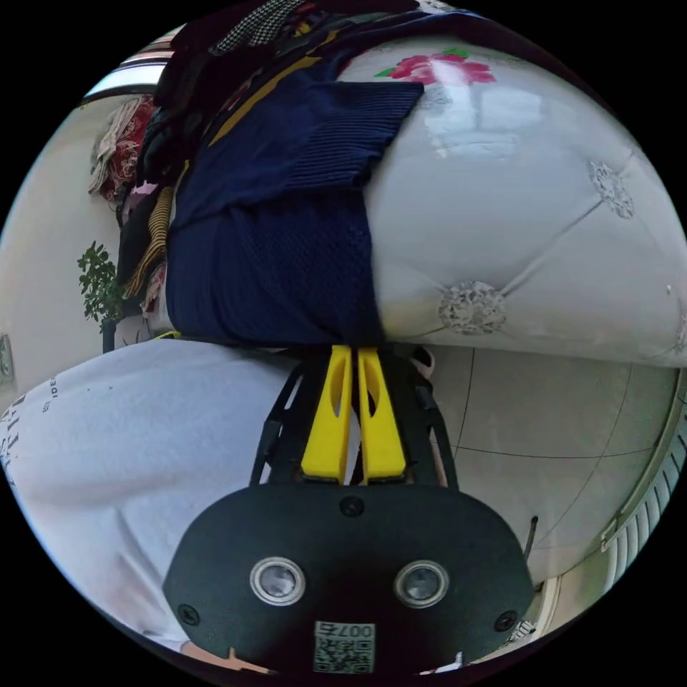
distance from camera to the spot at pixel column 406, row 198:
3.1 in
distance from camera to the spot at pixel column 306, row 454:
2.5 in
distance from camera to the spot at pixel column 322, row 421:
2.9 in
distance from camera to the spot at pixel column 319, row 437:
2.7 in
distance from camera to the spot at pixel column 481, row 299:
3.2 in
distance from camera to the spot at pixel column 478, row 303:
3.2 in
